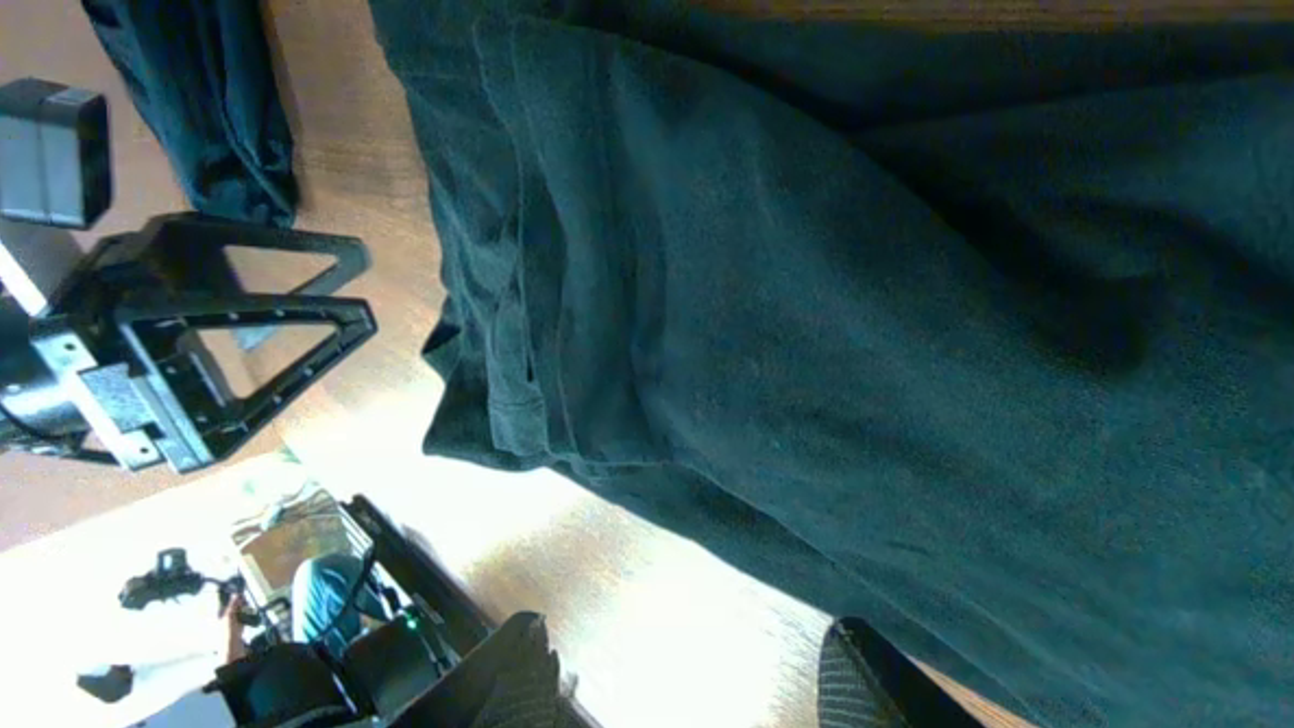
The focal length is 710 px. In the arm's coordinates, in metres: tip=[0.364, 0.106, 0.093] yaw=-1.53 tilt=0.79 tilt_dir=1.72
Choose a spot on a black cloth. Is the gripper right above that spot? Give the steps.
Black cloth: at (916, 304)
Where the gripper would land: (978, 420)
Error right in the picture ~ -0.017 m
Error up in the picture ~ 0.021 m
Picture right, in the arm's axes = (cos(yaw), sin(yaw)) = (cos(-1.53), sin(-1.53)) = (0.041, -0.999)
Picture up, in the arm's axes = (-sin(yaw), cos(yaw)) = (0.999, 0.041)
Move = error right * picture right + error up * picture up = -0.017 * (0.041, -0.999) + 0.021 * (0.999, 0.041) = (0.020, 0.018) m
New position = tip + move = (0.364, 0.106) + (0.020, 0.018) = (0.384, 0.124) m
Distance to move = sqrt(0.020**2 + 0.018**2) = 0.027 m
Lined up (within 0.02 m)? 0.027 >= 0.02, so no
